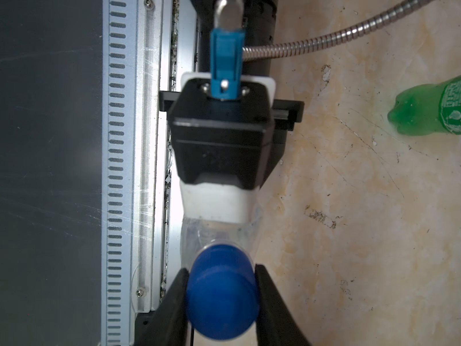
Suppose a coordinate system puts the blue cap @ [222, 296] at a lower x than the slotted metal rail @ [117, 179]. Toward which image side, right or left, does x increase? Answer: Left.
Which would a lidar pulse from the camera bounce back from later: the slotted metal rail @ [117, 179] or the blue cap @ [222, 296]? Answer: The slotted metal rail.
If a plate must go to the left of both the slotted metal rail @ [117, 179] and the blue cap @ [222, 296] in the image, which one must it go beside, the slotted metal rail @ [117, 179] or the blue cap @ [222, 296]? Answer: The slotted metal rail.
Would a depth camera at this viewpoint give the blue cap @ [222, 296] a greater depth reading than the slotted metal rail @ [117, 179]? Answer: No.
